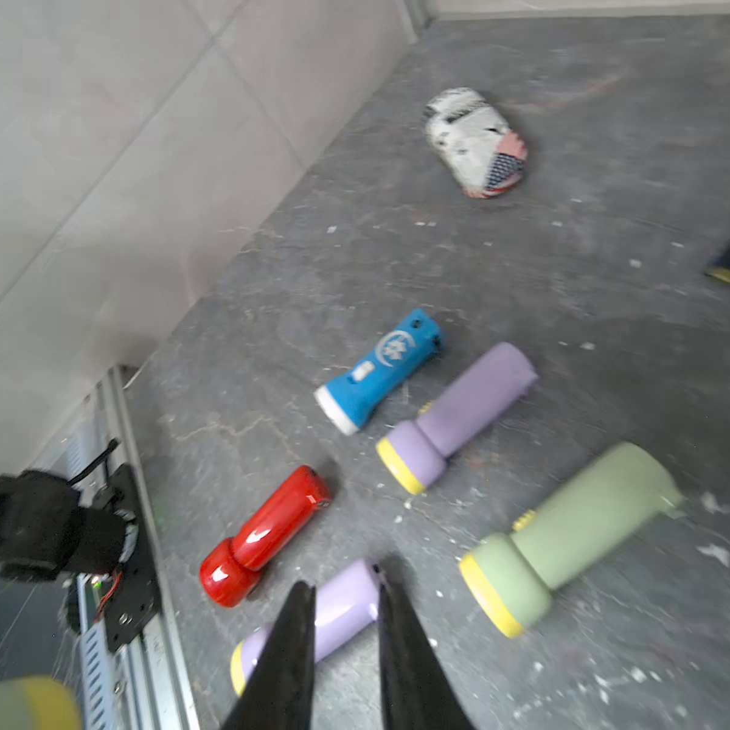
Current distance from fingertips to the red flashlight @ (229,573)? Measure in m. Digits only. 0.283
